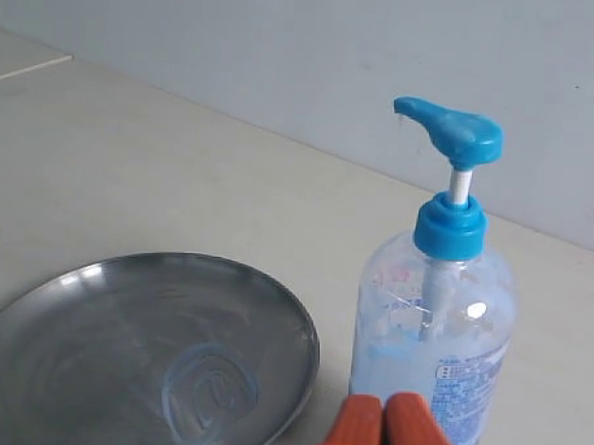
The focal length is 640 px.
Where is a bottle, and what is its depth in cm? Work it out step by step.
Pixel: (436, 306)
Endpoints: (367, 266), (513, 293)
Span in the image = √((513 - 367)² + (293 - 266)²) = 148 px
Actual span ≈ 7.8 cm
Depth = focal length × actual span / span in the image = 640 × 7.8 / 148 = 33.7 cm
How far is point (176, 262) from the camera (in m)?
0.572
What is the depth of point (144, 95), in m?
0.859
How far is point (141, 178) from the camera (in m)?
0.700
